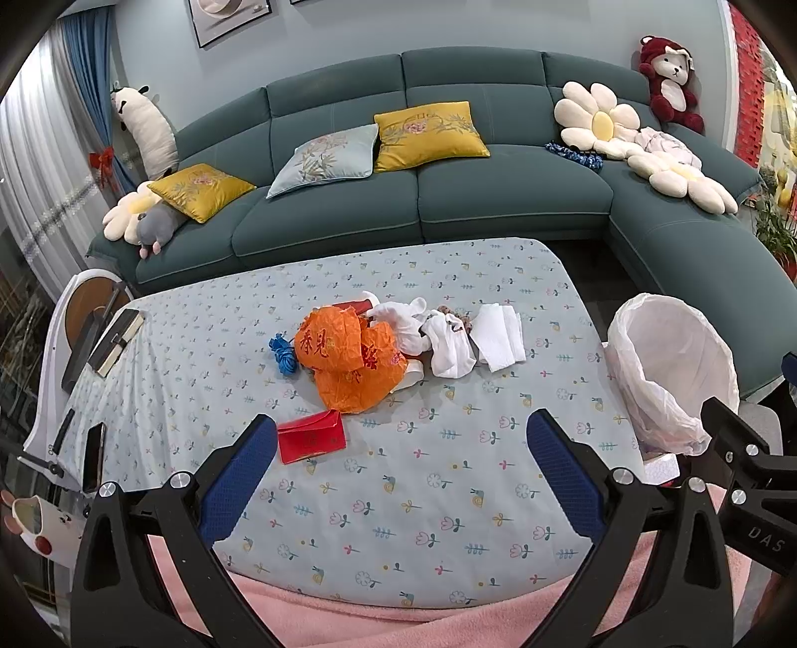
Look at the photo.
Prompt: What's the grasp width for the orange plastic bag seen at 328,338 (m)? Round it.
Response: 0.08

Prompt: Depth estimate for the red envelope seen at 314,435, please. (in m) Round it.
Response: 0.34

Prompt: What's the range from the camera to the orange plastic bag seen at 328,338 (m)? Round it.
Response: 0.36

